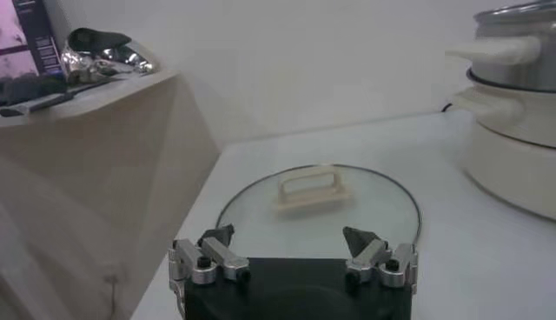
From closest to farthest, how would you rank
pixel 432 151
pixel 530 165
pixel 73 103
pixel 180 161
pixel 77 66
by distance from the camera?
pixel 530 165 < pixel 73 103 < pixel 432 151 < pixel 77 66 < pixel 180 161

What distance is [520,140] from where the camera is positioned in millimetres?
318

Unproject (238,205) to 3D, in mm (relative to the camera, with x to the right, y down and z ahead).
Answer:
(-67, 72, 471)

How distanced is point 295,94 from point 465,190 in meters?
0.408

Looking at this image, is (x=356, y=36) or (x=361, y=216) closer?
(x=361, y=216)

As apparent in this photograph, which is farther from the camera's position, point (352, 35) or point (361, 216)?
point (352, 35)

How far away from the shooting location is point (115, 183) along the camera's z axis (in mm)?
804

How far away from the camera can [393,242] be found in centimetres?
34.1

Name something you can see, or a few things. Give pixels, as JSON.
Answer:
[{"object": "cover", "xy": [317, 204]}]

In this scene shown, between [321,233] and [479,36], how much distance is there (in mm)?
315

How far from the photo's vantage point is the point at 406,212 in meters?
0.383

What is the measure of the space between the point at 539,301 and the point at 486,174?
169mm

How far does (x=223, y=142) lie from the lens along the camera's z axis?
0.738m

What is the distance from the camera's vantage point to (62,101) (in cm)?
38.1

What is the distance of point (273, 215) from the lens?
1.411ft

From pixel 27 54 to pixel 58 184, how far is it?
36.7 cm

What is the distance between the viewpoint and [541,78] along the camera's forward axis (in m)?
0.277

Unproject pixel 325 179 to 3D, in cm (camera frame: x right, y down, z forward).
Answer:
(6.9, 2.7, 42.6)
